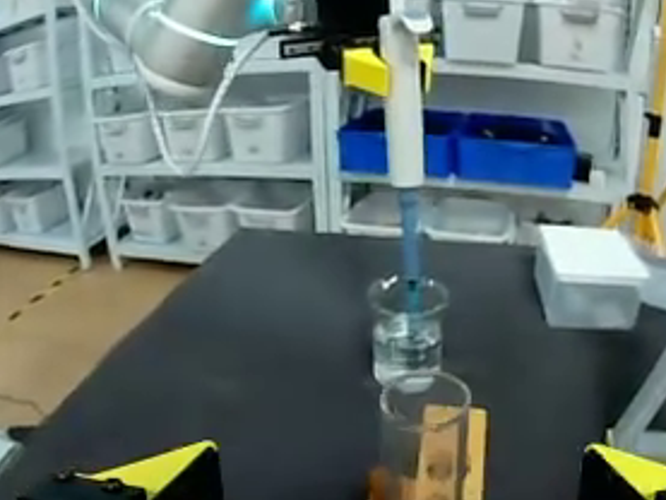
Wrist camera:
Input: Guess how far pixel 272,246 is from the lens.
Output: 71.9 cm
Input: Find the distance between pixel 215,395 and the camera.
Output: 42.7 cm
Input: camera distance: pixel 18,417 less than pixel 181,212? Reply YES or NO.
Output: YES
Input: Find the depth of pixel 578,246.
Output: 50.9 cm
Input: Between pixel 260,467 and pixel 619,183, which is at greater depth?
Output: Pixel 619,183
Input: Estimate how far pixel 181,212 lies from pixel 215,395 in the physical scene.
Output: 189.6 cm
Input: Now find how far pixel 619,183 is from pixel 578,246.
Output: 145.7 cm
